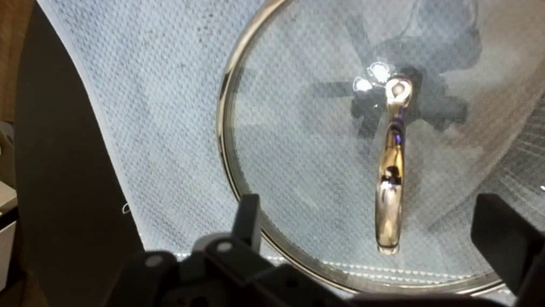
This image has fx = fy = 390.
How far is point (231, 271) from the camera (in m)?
0.10
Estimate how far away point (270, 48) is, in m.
0.26
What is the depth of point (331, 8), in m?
0.24
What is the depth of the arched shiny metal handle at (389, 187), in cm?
22.0
